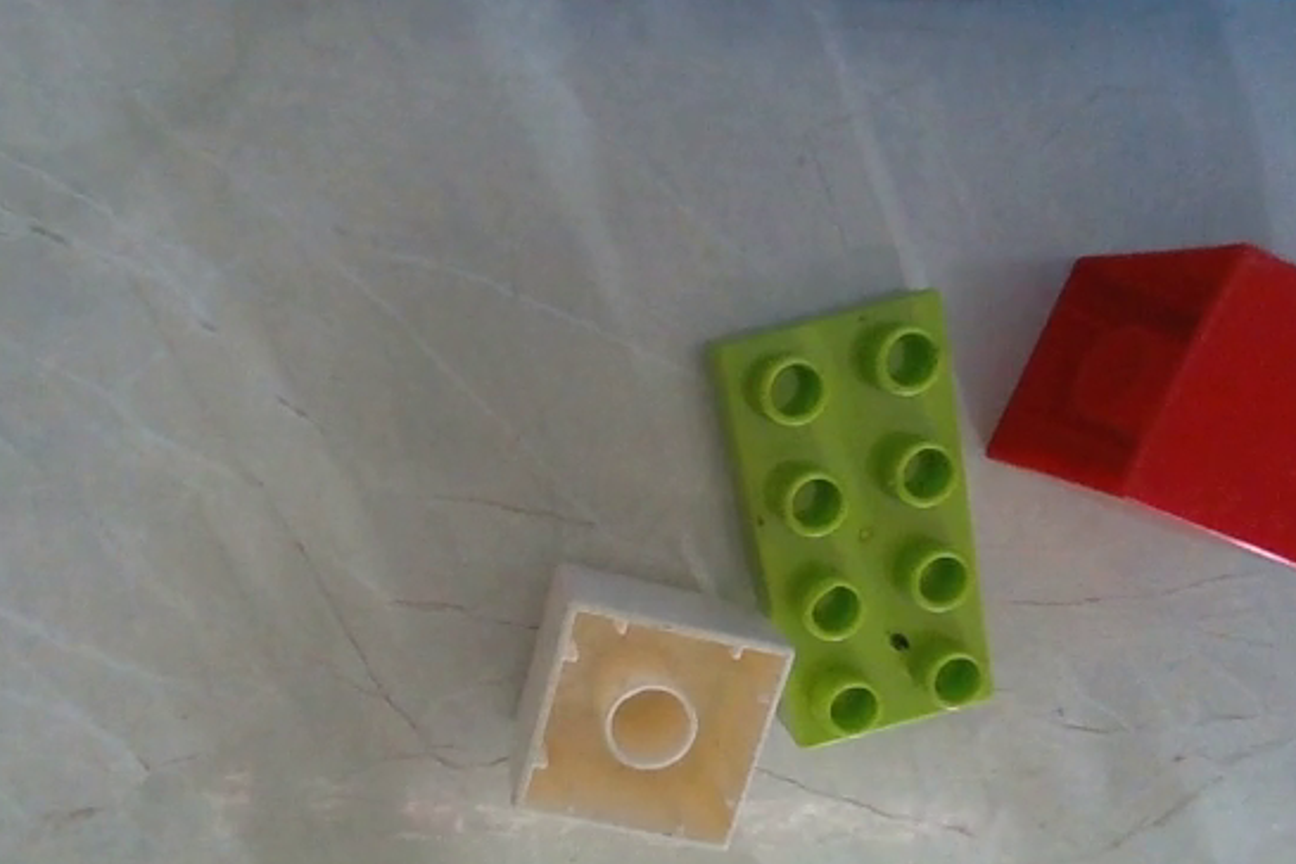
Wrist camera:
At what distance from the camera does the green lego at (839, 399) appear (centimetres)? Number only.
12.9

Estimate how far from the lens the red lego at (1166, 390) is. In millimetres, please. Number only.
111

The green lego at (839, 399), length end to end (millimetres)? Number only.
62

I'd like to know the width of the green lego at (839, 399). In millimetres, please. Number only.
32

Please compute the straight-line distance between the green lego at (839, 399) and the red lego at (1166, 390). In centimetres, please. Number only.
3.9

